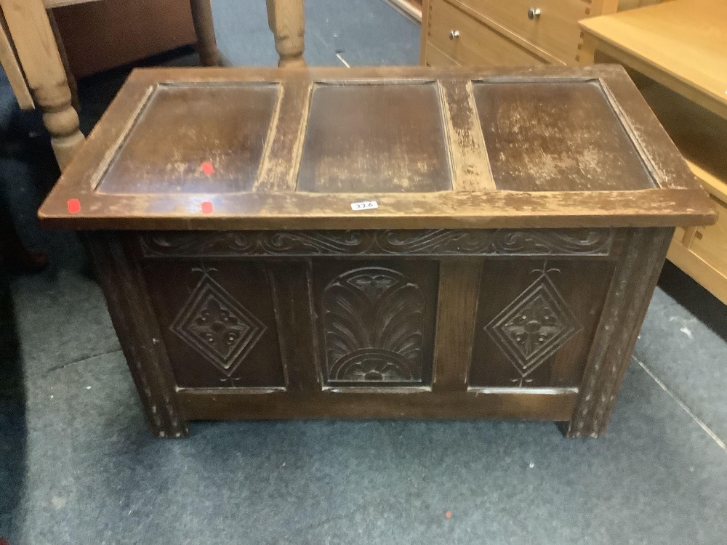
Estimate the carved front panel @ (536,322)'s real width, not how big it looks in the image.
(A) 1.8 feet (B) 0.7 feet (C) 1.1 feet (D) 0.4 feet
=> (B)
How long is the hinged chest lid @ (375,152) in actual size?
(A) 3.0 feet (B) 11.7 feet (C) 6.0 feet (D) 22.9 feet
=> (A)
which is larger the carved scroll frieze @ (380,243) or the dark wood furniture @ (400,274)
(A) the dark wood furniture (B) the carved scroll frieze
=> (A)
